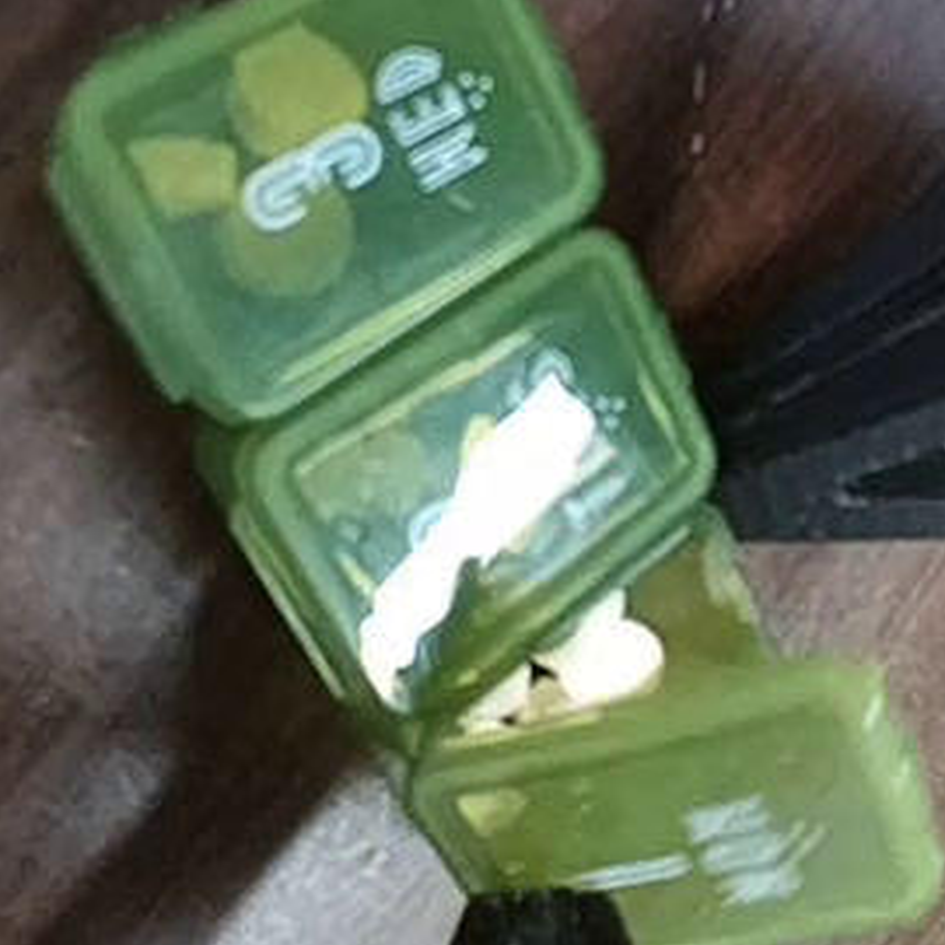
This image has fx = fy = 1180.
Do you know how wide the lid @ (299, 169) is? roughly 2.8 centimeters
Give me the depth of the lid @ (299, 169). roughly 8.5 centimeters
